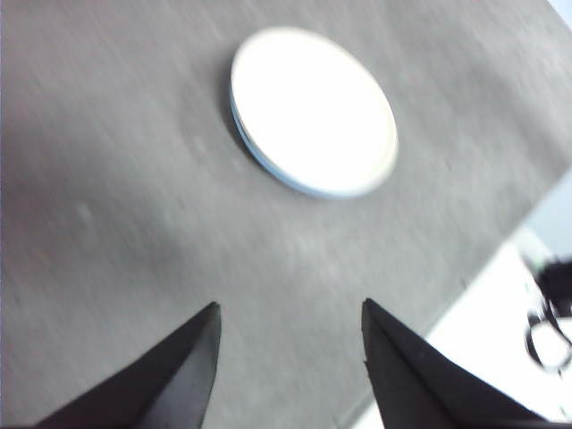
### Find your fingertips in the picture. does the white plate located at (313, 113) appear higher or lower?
higher

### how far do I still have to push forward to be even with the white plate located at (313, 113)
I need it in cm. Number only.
38.3

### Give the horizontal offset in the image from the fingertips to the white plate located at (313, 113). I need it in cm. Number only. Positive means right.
2.3

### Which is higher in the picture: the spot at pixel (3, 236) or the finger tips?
the spot at pixel (3, 236)

